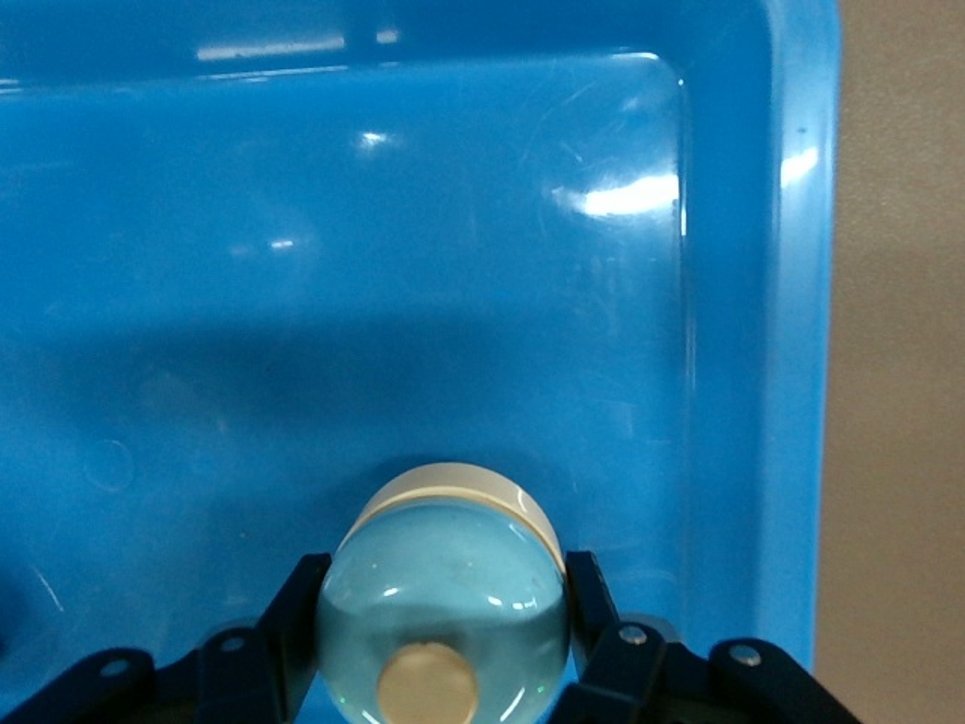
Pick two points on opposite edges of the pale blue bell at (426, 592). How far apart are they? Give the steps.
Real size ≈ 5.5 cm
Edge pixels: (320, 592), (569, 592)
Size in pixels = 569 - 320 = 249 px
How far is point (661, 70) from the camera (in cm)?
14.8
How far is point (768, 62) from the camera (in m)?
0.12
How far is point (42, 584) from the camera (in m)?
0.18
